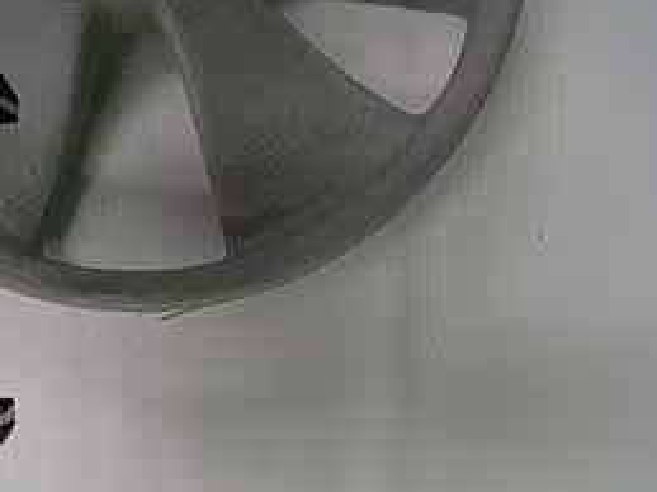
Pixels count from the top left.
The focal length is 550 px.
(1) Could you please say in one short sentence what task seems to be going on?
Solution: The gripper seems to be positioned over a grey round part on a pale surface, perhaps to pick it up.
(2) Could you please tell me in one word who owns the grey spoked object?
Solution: Unknown
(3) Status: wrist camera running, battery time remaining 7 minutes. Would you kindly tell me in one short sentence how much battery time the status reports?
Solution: The status reports 7 minutes of battery time remaining.
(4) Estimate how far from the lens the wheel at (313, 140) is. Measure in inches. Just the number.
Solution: 8.9
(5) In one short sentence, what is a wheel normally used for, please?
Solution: A wheel is normally used to let something roll or turn.
